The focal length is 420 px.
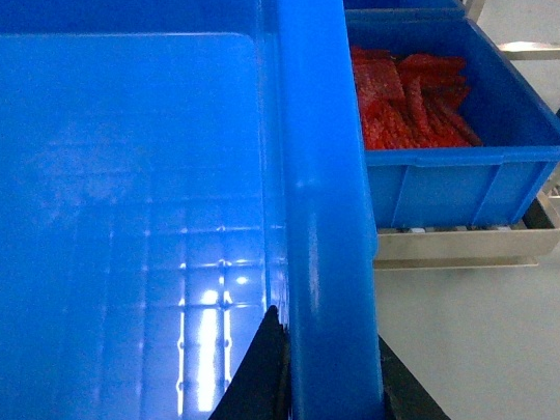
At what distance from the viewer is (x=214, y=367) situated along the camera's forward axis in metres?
0.217

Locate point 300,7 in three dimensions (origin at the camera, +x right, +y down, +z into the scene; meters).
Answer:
(0.005, -0.046, 0.096)

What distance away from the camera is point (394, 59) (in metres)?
0.883

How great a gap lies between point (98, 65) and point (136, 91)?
3.3cm

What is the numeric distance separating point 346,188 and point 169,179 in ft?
0.644

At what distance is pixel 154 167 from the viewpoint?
10.25 inches

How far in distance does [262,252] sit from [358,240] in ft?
0.557

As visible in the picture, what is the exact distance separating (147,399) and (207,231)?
0.315ft

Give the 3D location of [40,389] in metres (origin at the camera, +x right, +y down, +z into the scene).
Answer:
(-0.124, 0.093, 0.213)

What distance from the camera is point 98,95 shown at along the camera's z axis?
0.899 feet

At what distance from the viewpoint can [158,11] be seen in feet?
0.912

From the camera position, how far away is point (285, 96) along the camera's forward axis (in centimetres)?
8.8

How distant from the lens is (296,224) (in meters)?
0.079

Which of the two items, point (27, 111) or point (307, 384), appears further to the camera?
point (27, 111)

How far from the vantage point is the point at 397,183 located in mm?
660

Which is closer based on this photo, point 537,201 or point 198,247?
point 198,247

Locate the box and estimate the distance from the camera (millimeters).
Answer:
[100, 225], 247 millimeters
